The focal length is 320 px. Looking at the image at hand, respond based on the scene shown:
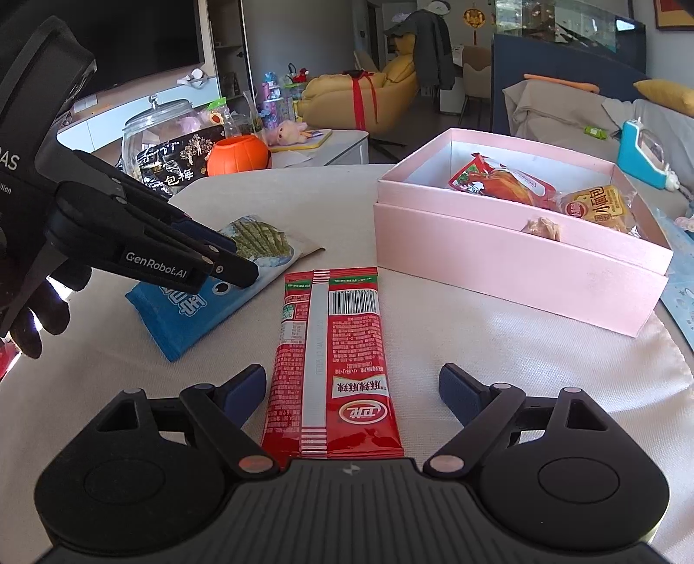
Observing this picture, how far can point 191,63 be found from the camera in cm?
172.6

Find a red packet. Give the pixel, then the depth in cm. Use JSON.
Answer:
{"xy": [502, 182], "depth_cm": 24.3}

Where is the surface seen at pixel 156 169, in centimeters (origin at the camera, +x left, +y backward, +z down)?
(49.0, -65.7, -30.8)

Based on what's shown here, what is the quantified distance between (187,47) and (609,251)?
267.8 cm

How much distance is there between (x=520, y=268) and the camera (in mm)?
177

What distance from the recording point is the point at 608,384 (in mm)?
134

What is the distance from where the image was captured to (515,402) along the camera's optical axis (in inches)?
3.11

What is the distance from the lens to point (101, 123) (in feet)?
4.166

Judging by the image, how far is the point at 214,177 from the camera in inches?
18.15

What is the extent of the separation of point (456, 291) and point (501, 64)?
5.902 ft

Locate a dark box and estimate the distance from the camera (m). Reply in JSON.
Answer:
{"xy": [181, 163], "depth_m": 0.685}

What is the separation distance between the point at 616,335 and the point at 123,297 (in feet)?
1.260

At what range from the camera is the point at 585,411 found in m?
0.069

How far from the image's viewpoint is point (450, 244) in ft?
0.636

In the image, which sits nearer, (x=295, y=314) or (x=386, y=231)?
(x=295, y=314)

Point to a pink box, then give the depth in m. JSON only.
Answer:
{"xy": [516, 257], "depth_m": 0.175}

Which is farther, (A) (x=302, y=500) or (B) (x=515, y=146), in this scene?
(B) (x=515, y=146)

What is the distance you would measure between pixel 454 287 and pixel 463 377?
0.104m

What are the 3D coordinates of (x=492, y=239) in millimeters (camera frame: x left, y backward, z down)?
(-82, -177, -31)

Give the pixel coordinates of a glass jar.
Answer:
(152, 133)

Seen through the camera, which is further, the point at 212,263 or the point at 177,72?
the point at 177,72
